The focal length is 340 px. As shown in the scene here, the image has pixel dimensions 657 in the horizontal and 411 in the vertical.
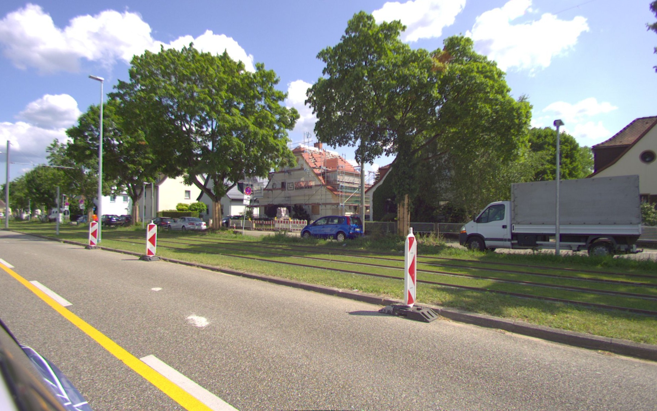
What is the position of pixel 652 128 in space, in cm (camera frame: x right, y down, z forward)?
(1998, -444, 2071)

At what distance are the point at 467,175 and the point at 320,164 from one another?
22.9 m

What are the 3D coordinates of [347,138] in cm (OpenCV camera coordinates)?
(137, -368, 1971)

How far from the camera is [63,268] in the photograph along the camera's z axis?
9.29m

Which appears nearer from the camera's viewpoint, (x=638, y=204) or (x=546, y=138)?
(x=638, y=204)

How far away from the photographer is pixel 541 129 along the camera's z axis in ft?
137

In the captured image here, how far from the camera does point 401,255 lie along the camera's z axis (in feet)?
43.8

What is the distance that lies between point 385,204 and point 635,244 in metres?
19.6

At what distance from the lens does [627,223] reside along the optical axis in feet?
36.1

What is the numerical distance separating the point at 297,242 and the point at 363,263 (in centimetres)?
809

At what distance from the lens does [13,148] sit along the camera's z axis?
4102 centimetres

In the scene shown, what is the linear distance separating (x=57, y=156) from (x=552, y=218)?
56192mm

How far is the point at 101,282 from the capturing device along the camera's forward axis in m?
7.43

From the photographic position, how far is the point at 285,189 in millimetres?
40865

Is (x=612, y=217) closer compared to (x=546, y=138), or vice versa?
(x=612, y=217)

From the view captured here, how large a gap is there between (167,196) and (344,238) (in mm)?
51901

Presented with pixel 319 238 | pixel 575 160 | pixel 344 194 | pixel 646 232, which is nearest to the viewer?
pixel 646 232

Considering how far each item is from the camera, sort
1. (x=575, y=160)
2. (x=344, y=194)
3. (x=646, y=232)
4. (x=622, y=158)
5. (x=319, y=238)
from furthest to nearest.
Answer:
(x=575, y=160)
(x=344, y=194)
(x=622, y=158)
(x=319, y=238)
(x=646, y=232)

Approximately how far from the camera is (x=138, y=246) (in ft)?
56.9

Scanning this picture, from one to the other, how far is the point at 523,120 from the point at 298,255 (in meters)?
10.1

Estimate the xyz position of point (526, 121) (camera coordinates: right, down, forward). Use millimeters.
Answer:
(7947, -3165, 13376)

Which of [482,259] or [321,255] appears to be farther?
[321,255]

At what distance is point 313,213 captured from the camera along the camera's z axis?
129ft
